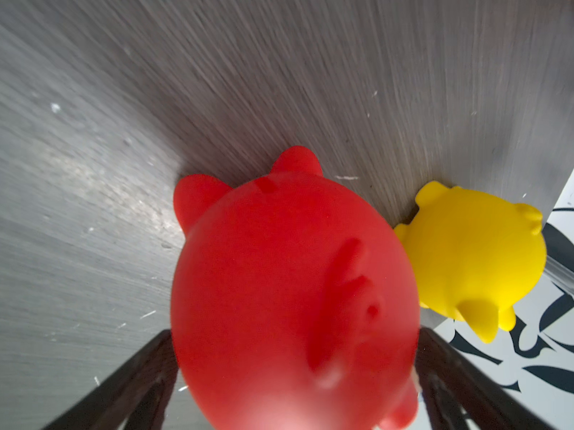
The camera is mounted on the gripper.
The point at x=386, y=85 closer than 30 cm to the lens? Write 1 for yes and 0 for no.
Answer:
1
Please give distance of the point at x=501, y=294 from the point at x=544, y=197. Answer in cm. Round it. Digits only.
Answer:
36
The point at x=434, y=134 or the point at x=544, y=197, farther from camera?
Answer:
point at x=544, y=197
How much distance lies between the point at x=8, y=49 and the point at x=395, y=102, point to point (cm)? Round it. Digits only.
Answer:
18
Compared to the point at x=395, y=102, how much farther from the lens is the point at x=546, y=133 (cm)? Round it. Digits only.
Answer:
11
what depth is the point at x=8, y=49 at
Answer in cm. Round it. Digits only.
Answer:
8
